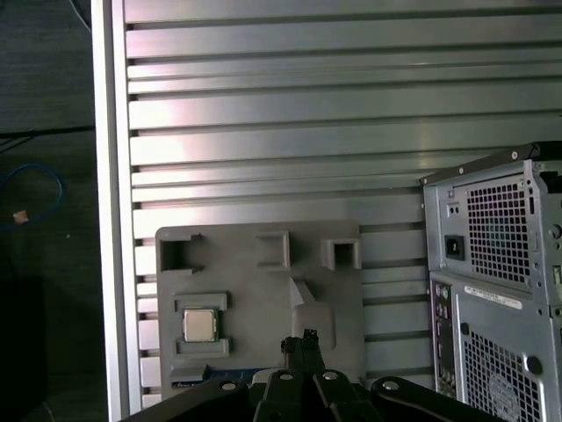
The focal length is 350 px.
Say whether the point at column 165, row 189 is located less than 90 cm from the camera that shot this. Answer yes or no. Yes
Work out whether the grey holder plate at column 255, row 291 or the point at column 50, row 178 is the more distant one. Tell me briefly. The point at column 50, row 178 is deeper.
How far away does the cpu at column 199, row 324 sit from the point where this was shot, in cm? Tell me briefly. 35.6 cm, roughly.
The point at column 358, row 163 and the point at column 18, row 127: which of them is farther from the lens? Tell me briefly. The point at column 18, row 127, it's more distant.
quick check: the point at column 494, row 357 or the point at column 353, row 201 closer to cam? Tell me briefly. The point at column 494, row 357, I think.
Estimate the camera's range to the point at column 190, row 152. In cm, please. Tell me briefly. I'd estimate 38.3 cm.
